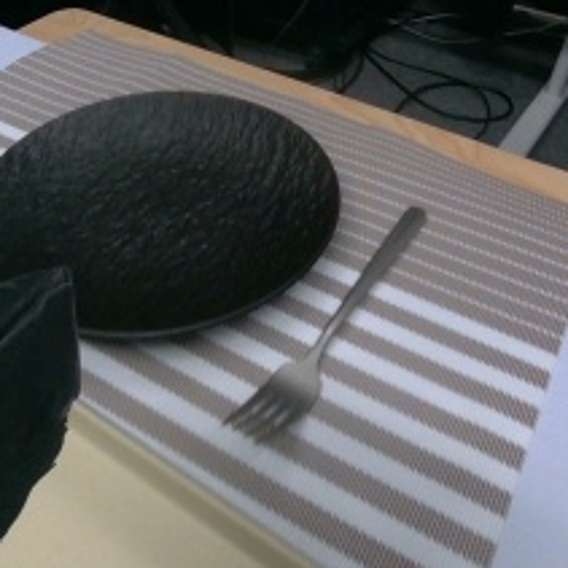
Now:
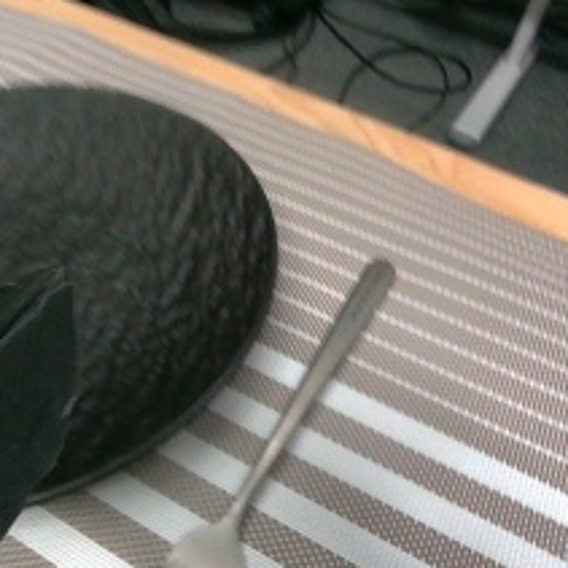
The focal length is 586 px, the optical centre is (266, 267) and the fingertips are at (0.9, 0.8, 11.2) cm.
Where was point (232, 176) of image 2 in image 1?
[305, 149]
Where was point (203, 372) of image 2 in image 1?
[289, 269]
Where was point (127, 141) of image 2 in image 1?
[228, 128]
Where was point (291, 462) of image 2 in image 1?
[351, 328]
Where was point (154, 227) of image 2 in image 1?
[251, 184]
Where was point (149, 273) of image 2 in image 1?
[248, 212]
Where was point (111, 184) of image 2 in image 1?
[218, 157]
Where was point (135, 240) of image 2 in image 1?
[238, 193]
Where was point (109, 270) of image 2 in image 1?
[220, 211]
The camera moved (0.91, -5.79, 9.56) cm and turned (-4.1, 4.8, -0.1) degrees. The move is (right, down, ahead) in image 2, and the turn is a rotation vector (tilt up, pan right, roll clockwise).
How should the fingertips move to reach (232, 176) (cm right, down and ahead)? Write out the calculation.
Match in image 1: (305, 149)
Lens distortion: small
With the camera's turn undone = (305, 149) rotated by (4.1, -4.8, 0.1) degrees = (256, 105)
Parallax in y = 105 − 176 = -71 px
Pixels from centre = 105 − 267 = -162 px
Depth = (focal length × move down − pixels from centre × move ahead) ÷ parallax = (586 × (-5.79) − (-162) × 9.56) ÷ (-71) = (-3392.94 − (-1548.72)) ÷ (-71) = -1844.22 ÷ (-71) = 26.0 cm
Right of the camera = (x − centre x) × depth ÷ focal length = (232 − 266) × 26.0 ÷ 586 = -1.5 cm
Down from the camera = (y − centre y) × depth ÷ focal length = (176 − 267) × 26.0 ÷ 586 = -4.0 cm
Offset = (right, down, depth) − fingertips = (-1.5, -4.0, 26.0) − (0.9, 0.8, 11.2) = (-2.4, -4.8, 14.8) cm
Between the fingers? no
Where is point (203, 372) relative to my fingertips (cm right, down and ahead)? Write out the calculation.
Match in image 1: (289, 269)
Lens distortion: small
With the camera's turn undone = (289, 269) rotated by (4.1, -4.8, 0.1) degrees = (240, 227)
Parallax in y = 227 − 372 = -145 px
Pixels from centre = 227 − 267 = -40 px
Depth = (focal length × move down − pixels from centre × move ahead) ÷ parallax = (586 × (-5.79) − (-40) × 9.56) ÷ (-145) = (-3392.94 − (-382.4)) ÷ (-145) = -3010.54 ÷ (-145) = 20.8 cm
Right of the camera = (x − centre x) × depth ÷ focal length = (203 − 266) × 20.8 ÷ 586 = -2.2 cm
Down from the camera = (y − centre y) × depth ÷ focal length = (372 − 267) × 20.8 ÷ 586 = 3.7 cm
Offset = (right, down, depth) − fingertips = (-2.2, 3.7, 20.8) − (0.9, 0.8, 11.2) = (-3.1, 2.9, 9.6) cm
Between the fingers? no
